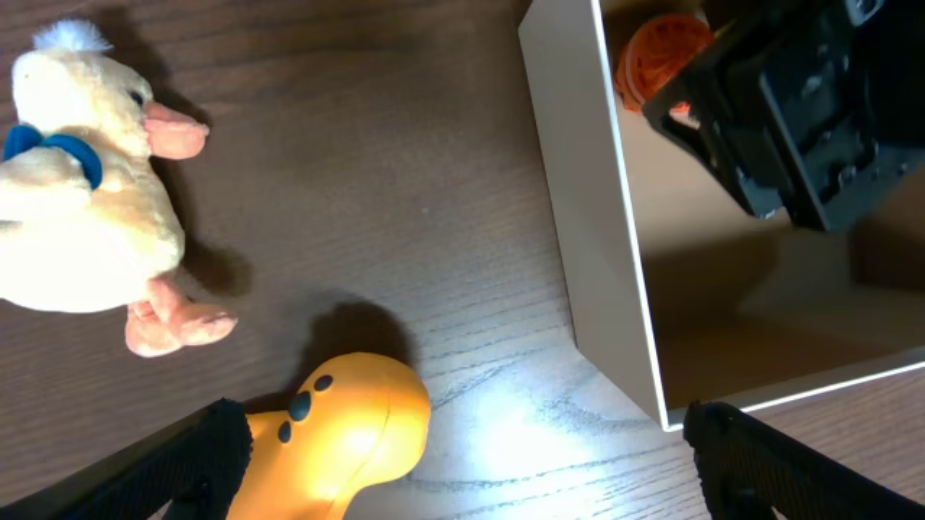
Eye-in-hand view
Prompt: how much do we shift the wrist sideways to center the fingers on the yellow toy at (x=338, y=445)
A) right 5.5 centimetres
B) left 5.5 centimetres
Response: B

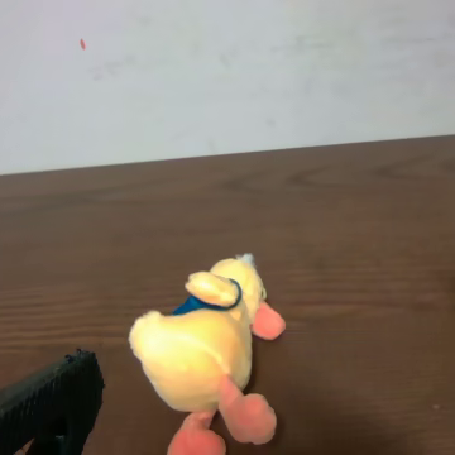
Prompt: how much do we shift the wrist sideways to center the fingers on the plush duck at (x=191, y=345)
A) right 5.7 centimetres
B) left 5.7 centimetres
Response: B

